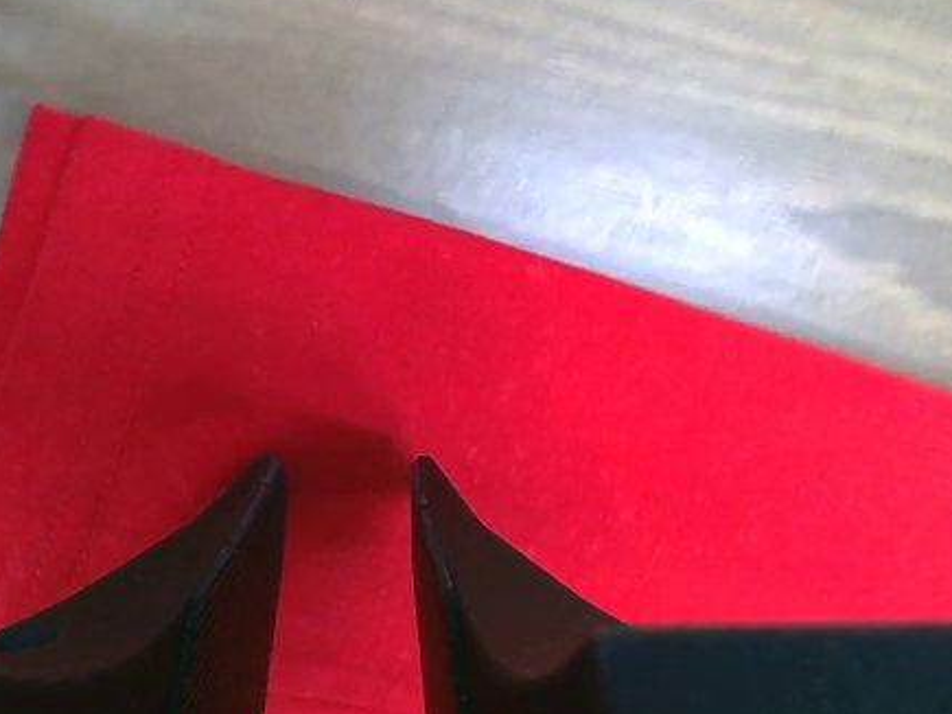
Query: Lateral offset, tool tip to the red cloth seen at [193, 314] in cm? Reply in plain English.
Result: It's 2.4 cm to the left.
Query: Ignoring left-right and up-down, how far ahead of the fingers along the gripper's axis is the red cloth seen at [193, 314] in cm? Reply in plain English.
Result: Roughly 1.6 cm.
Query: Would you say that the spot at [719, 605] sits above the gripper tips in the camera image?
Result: No.
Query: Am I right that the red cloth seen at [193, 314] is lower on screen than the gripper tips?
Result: No.
